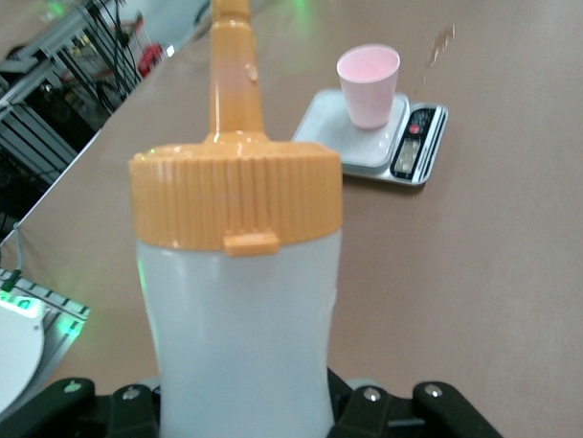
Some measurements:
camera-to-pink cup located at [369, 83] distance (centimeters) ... 44.1
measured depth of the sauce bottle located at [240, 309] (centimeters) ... 8.1
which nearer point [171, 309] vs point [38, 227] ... point [171, 309]
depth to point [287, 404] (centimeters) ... 9.1
